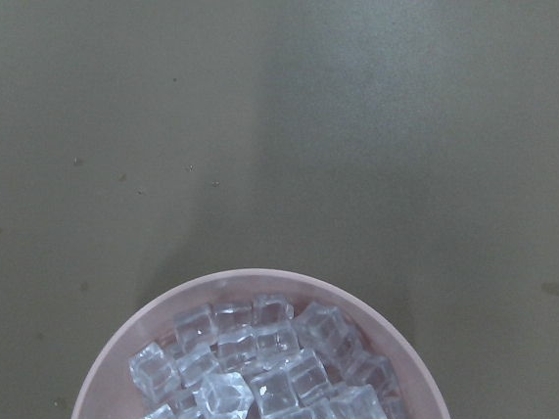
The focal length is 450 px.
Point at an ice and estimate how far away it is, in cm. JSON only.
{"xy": [224, 395], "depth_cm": 26.1}
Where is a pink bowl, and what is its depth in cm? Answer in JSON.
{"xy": [107, 408], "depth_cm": 26.6}
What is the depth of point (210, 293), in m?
0.268
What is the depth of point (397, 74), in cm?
34.4
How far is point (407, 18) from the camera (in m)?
0.349
